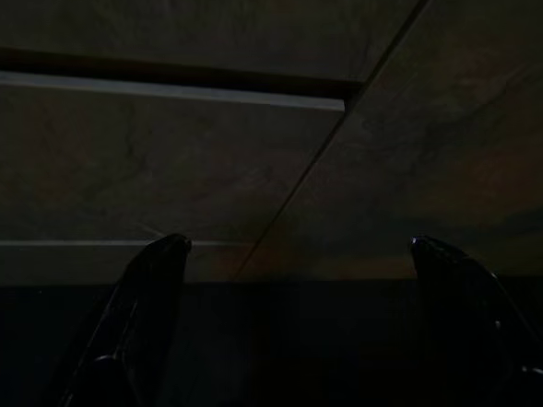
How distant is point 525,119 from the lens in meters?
0.214

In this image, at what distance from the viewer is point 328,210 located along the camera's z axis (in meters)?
0.336

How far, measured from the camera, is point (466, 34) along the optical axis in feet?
0.500

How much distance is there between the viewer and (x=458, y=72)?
0.569 ft

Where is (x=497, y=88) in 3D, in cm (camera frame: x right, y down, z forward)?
(11.4, -5.8, 18.7)

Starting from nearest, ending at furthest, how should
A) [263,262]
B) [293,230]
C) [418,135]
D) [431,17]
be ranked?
[431,17]
[418,135]
[293,230]
[263,262]

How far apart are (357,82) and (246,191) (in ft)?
0.441

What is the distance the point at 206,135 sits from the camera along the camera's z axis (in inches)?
8.27

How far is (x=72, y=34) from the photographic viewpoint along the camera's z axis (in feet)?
0.458

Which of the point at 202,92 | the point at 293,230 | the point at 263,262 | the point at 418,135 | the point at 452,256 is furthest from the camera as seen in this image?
the point at 263,262

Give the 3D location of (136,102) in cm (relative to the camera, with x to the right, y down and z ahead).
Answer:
(-6.4, -4.8, 17.8)

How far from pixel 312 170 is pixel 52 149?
0.162 meters

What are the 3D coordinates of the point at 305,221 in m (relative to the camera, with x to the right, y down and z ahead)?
(0.033, 0.018, 0.363)

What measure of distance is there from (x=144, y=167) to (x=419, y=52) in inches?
6.70

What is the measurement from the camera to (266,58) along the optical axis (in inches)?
6.22

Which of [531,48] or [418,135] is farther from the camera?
[418,135]

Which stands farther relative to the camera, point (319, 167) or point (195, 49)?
point (319, 167)

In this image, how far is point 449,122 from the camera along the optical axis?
21.3 cm

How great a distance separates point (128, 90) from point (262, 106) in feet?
0.207

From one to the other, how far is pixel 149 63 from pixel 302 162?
0.391 ft

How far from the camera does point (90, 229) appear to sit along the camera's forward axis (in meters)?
0.346

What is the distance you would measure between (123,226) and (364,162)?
22.1 cm

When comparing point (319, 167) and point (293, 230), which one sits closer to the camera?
point (319, 167)
